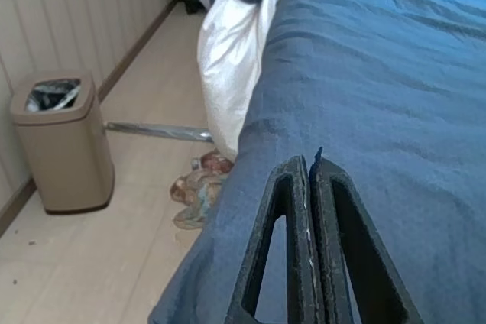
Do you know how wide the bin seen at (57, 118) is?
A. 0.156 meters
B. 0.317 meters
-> A
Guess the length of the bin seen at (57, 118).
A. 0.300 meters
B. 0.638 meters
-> A
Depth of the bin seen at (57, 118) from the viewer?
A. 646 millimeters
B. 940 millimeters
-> B
